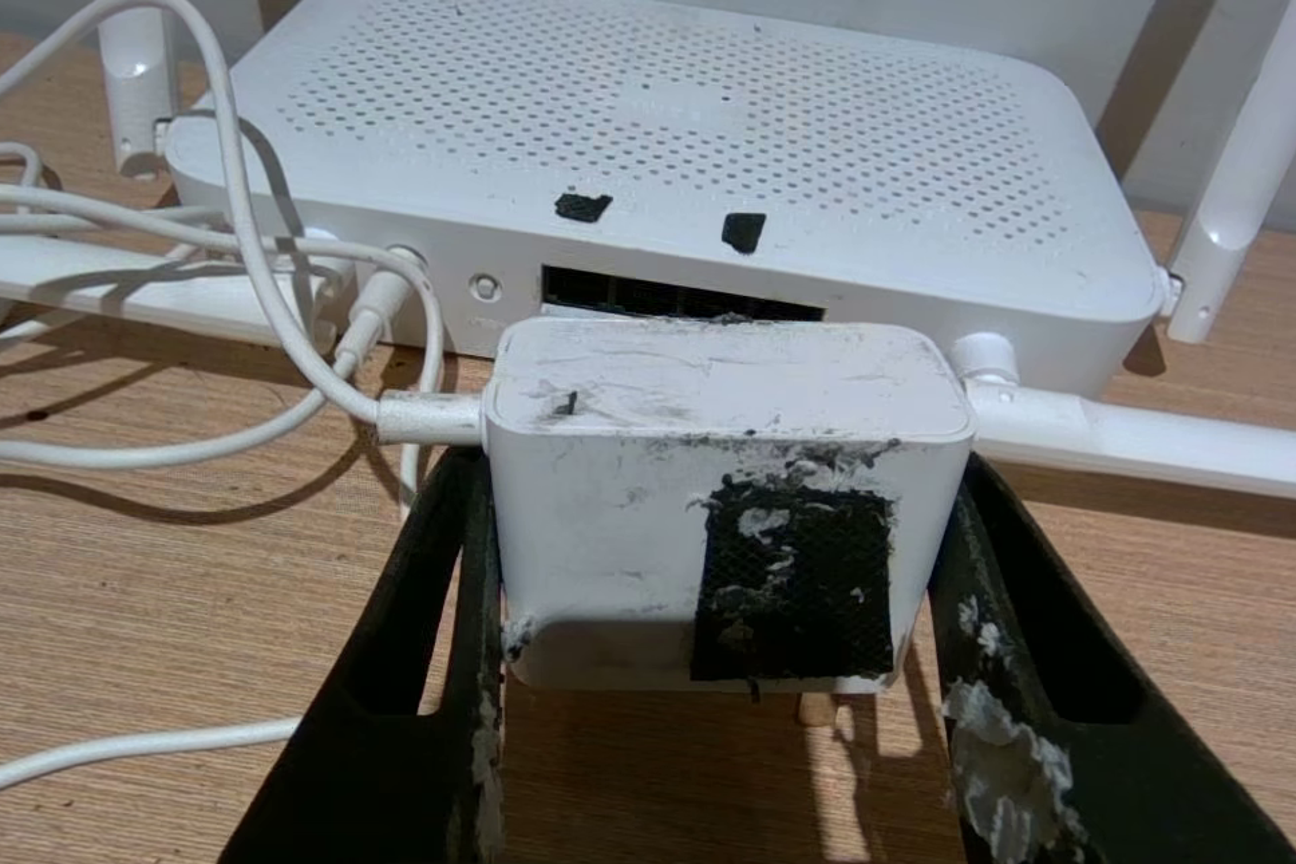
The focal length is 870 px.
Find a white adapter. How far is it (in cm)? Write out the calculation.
Location: (727, 457)
Edges: (496, 501), (949, 509)
Size in the image = √((949 − 496)² + (509 − 501)²) = 453 px
Physical size ≈ 5.5 cm
Depth = focal length × physical size / size in the image = 870 × 5.5 / 453 = 10.6 cm
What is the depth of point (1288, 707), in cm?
15.6
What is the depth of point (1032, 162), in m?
0.190
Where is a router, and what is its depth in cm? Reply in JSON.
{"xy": [627, 158], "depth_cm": 17.5}
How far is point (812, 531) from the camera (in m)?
0.107
